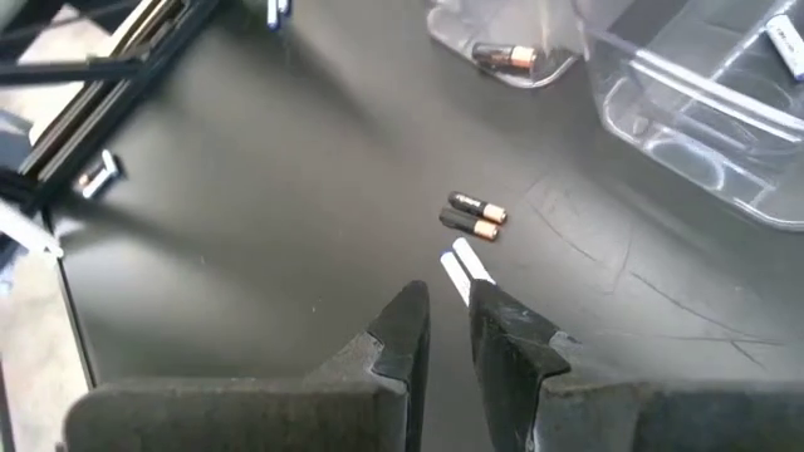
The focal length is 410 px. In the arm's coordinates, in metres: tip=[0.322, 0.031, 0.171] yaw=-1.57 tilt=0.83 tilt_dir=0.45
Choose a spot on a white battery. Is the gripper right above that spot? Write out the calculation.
White battery: pixel (783, 33)
Spot straight below the gripper: (544, 347)
Offset right in the picture ≈ 0.162 m
Offset up in the picture ≈ 0.180 m
Picture right, in the arm's axes = (cos(yaw), sin(yaw)) = (cos(-1.57), sin(-1.57)) = (0.001, -1.000)
Picture up, in the arm's axes = (-sin(yaw), cos(yaw)) = (1.000, 0.001)
Move = offset right × picture right + offset up × picture up = 0.162 × (0.001, -1.000) + 0.180 × (1.000, 0.001) = (0.180, -0.162) m
Goal = tip + move = (0.322, 0.031) + (0.180, -0.162) = (0.502, -0.131) m
Length of the move = √(0.180² + (-0.162)²) = 0.242 m
Lined up (within 0.02 m)? 0.242 ≥ 0.02, so no
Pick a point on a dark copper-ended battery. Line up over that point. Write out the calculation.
Dark copper-ended battery: pixel (456, 220)
Spot straight below the gripper: (544, 347)
Offset right in the picture ≈ -0.050 m
Offset up in the picture ≈ 0.090 m
Picture right, in the arm's axes = (cos(yaw), sin(yaw)) = (cos(-1.57), sin(-1.57)) = (0.001, -1.000)
Picture up, in the arm's axes = (-sin(yaw), cos(yaw)) = (1.000, 0.001)
Move = offset right × picture right + offset up × picture up = -0.050 × (0.001, -1.000) + 0.090 × (1.000, 0.001) = (0.090, 0.050) m
Goal = tip + move = (0.322, 0.031) + (0.090, 0.050) = (0.412, 0.081) m
Length of the move = √(0.090² + 0.050²) = 0.103 m
Lined up already (within 0.02 m)? 0.103 ≥ 0.02, so no
